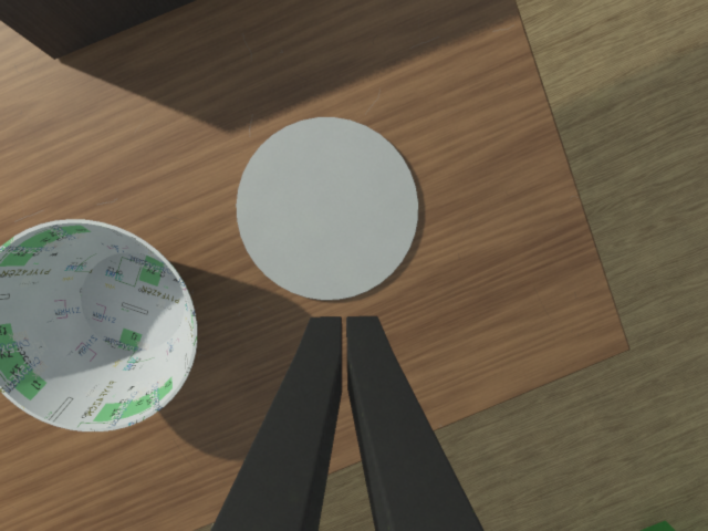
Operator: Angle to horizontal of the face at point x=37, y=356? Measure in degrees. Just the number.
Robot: 68
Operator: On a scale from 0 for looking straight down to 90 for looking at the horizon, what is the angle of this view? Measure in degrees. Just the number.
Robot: 10
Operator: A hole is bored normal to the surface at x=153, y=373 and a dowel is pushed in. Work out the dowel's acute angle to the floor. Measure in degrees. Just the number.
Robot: 22
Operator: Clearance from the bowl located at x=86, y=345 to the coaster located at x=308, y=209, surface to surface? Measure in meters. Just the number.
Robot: 0.04
